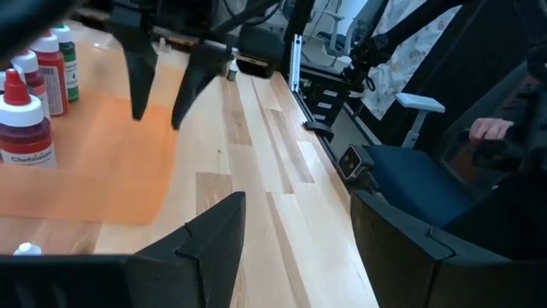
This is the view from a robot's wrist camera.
Which way should the camera turn, right or left, for the white cap at <44, 45> to leave the frame before whatever is at the centre of the current view does? Right.
Swiping the red-labelled bottle at <27, 150> away from the gripper: right or left, from the camera's view? Left.
If the photo were rotated a quarter turn clockwise, would the red-labelled bottle at <27, 150> end up nearer the top or bottom? Top.
